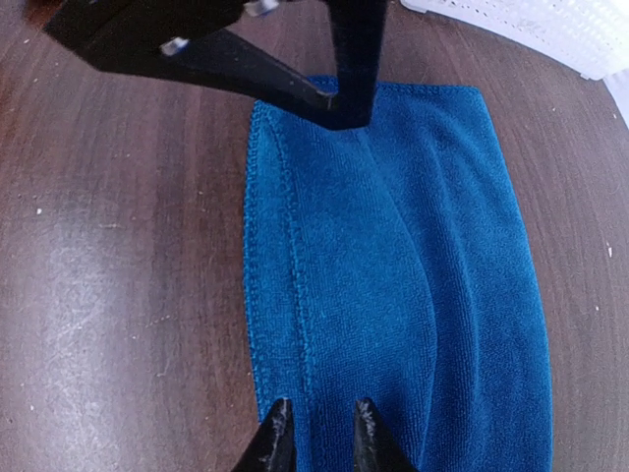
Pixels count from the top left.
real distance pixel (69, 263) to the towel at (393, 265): 13.9 cm
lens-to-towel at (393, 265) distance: 13.6 cm
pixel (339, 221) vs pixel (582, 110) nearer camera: pixel (339, 221)
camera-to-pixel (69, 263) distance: 11.3 cm
